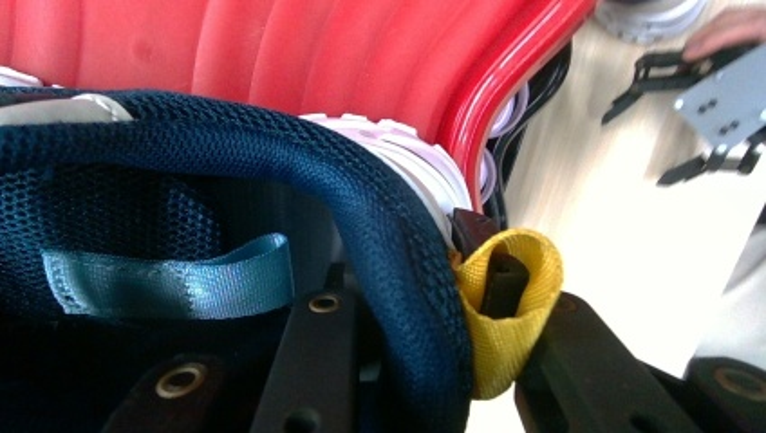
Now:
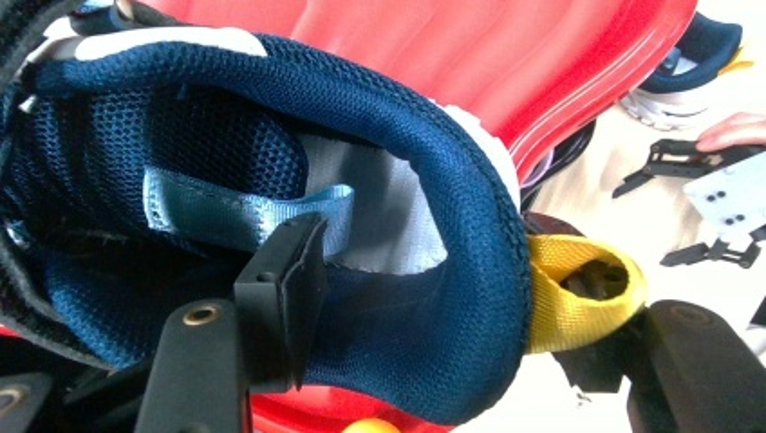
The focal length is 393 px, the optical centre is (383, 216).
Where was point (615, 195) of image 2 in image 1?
[604, 121]
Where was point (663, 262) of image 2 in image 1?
[661, 182]
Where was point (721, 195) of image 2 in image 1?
[712, 104]
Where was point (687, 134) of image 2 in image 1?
[674, 42]
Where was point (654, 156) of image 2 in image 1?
[640, 73]
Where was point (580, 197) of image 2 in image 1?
[569, 129]
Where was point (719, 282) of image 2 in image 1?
[719, 194]
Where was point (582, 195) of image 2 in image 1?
[570, 127]
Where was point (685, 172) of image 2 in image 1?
[674, 84]
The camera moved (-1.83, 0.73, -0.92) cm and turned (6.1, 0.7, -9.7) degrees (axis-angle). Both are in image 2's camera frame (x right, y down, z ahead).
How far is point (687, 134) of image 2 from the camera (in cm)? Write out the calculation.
Match in image 1: (674, 42)
Lens distortion: small
Corrected for the turn = (674, 42) rotated by (-6.1, -0.7, 9.7) degrees = (678, 139)
Parallax in x = 678 - 687 = -9 px, too small to triangulate
Depth by eye: about 41.0 cm
